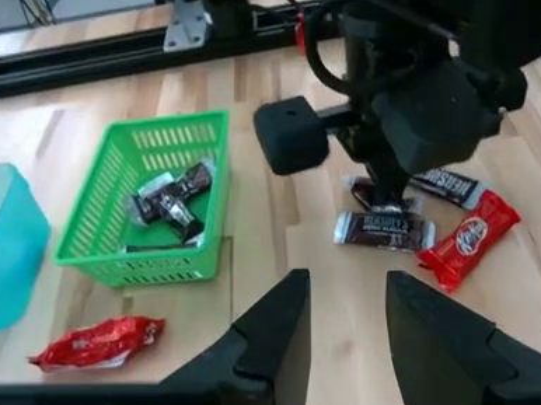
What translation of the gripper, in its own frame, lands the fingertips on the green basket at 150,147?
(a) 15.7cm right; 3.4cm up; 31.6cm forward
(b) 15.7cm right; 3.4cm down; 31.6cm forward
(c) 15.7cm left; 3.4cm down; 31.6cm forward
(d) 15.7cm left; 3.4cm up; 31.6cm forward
(c) 15.7cm left; 3.4cm down; 31.6cm forward
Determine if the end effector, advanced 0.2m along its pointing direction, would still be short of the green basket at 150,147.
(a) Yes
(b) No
(a) Yes
